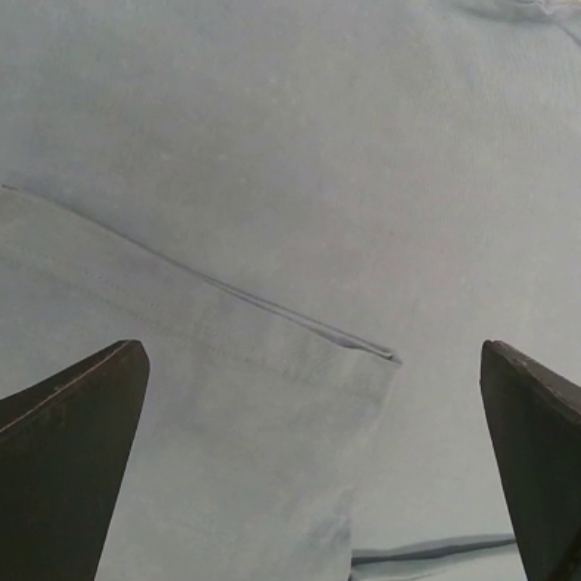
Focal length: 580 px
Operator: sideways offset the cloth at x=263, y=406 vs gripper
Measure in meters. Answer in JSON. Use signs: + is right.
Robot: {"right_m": -0.027}
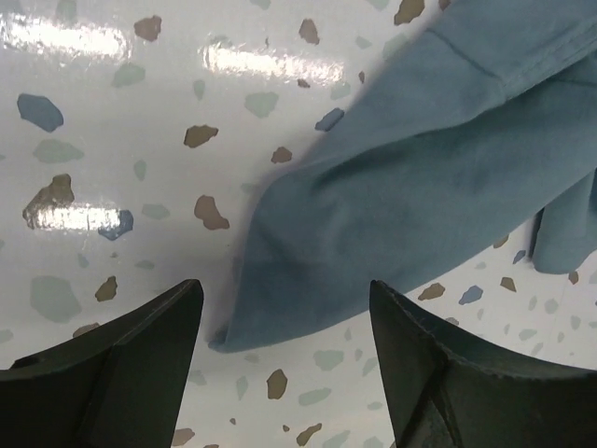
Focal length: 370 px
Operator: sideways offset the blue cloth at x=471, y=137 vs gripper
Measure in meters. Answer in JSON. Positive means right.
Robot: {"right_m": 0.091}
